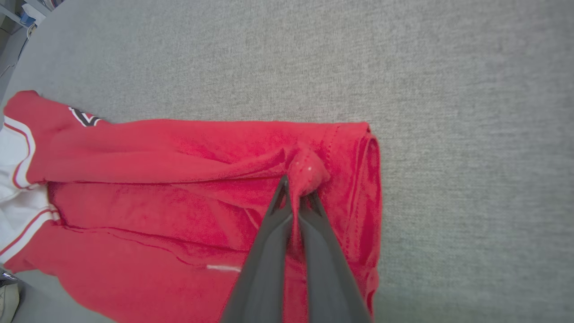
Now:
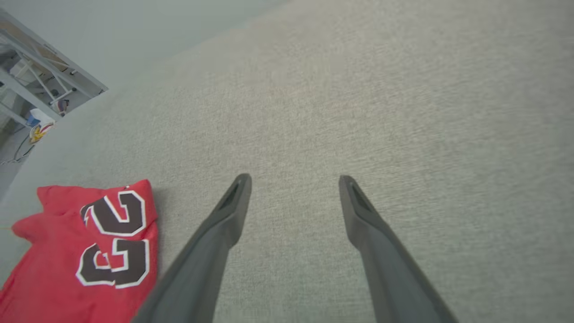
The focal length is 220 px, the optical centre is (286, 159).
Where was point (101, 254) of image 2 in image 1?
moved
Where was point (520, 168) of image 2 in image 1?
out of view
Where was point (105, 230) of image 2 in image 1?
moved
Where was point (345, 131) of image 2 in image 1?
[485, 74]
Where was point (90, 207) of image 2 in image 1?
moved
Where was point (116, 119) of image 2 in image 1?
[105, 17]
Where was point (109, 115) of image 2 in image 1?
[96, 11]
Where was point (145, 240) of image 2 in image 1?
moved
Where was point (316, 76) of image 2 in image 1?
out of view
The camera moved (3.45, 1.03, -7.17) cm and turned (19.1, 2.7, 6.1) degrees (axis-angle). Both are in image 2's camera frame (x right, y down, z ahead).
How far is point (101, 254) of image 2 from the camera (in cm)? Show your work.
In image 1: it moved, so can't triangulate
Estimated depth ≈ 18.7 cm
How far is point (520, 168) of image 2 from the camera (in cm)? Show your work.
In image 1: out of view, so can't triangulate
Estimated depth ≈ 12.9 cm
